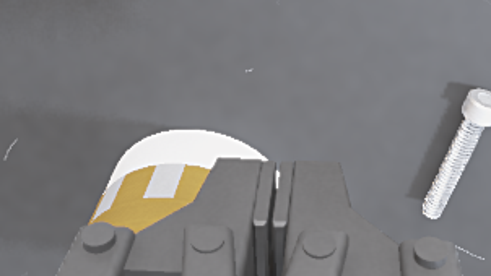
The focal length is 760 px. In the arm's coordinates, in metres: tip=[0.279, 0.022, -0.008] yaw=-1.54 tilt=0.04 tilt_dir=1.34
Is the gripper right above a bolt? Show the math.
Bolt: at (462, 148)
Spot straight below the gripper: (318, 9)
Offset right in the image: about 0.040 m
Offset up in the image: about -0.035 m
Image right, in the arm's axes = (cos(yaw), sin(yaw)) = (cos(-1.54), sin(-1.54)) = (0.031, -1.000)
Image up, in the arm's axes = (-sin(yaw), cos(yaw)) = (1.000, 0.031)
Move = offset right * image right + offset up * image up = 0.040 * (0.031, -1.000) + (-0.035) * (1.000, 0.031) = (-0.034, -0.041) m
Target = tip + move = (0.279, 0.022) + (-0.034, -0.041) = (0.245, -0.019) m
Distance to move = sqrt((-0.034)^2 + (-0.041)^2) = 0.053 m
Lined up (within 0.02 m)? 0.053 >= 0.02, so no
